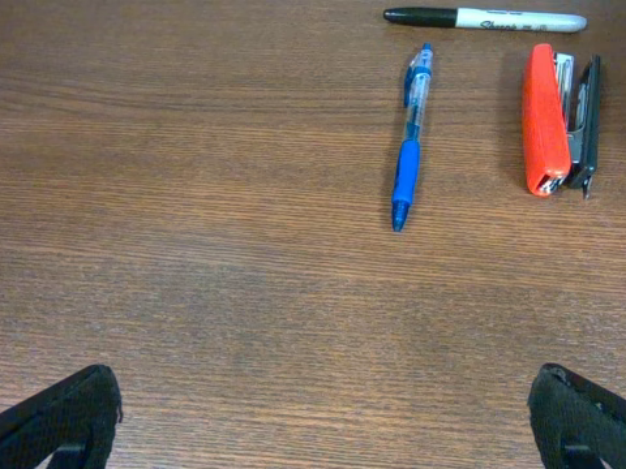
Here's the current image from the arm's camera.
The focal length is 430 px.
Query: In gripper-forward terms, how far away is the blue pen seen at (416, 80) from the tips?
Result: Still 0.213m.
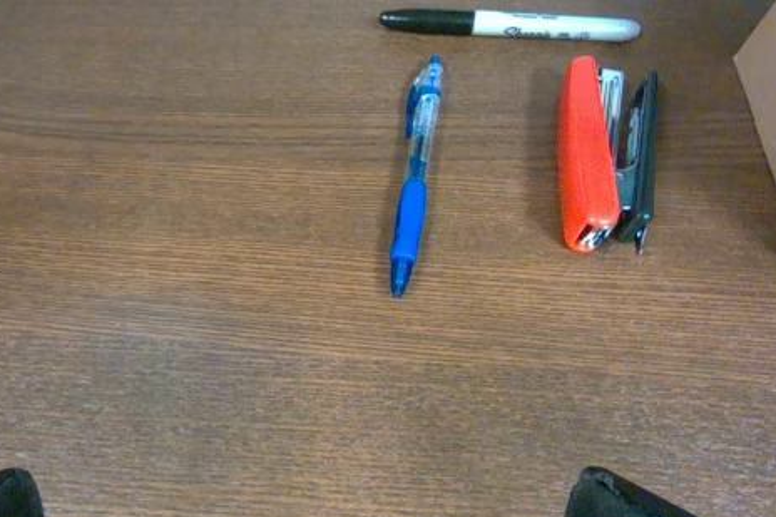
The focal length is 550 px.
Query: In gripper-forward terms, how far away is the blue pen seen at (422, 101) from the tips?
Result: Still 0.214m.
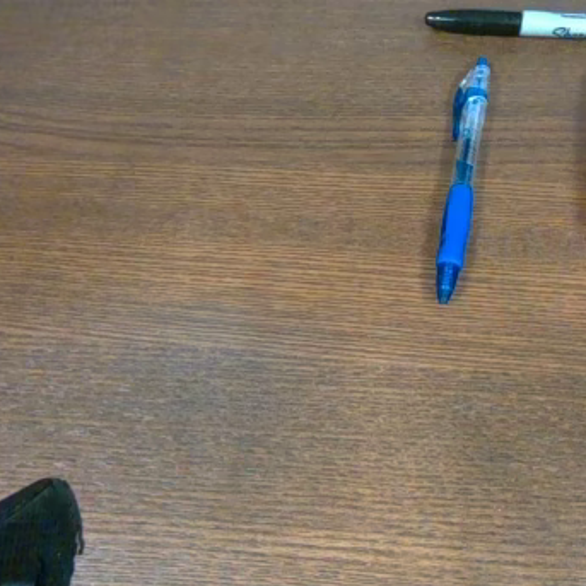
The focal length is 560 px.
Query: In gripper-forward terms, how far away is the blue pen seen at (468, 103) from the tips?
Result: Still 0.213m.
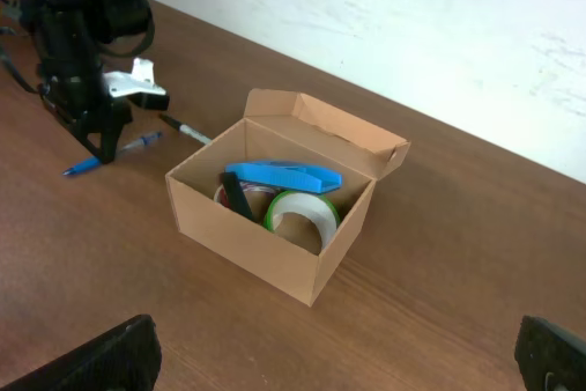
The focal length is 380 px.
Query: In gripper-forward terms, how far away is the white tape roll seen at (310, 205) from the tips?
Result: Still 0.343m.
